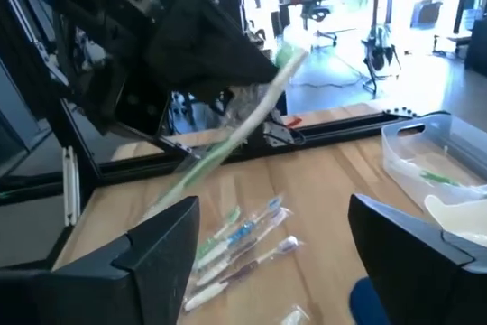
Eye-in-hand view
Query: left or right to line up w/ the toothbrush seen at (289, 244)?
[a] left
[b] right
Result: [b]
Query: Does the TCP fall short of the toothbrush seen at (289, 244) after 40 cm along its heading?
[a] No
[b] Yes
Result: [a]
